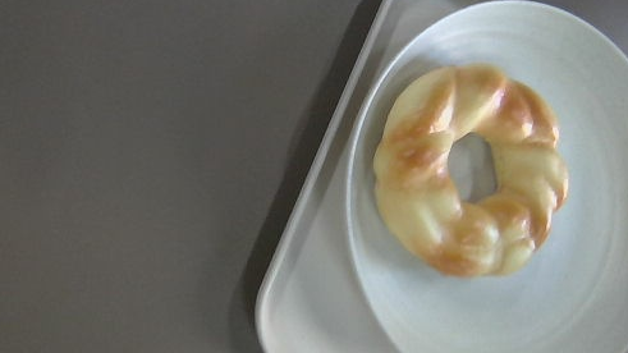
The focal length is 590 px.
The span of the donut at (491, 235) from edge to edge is 108 mm.
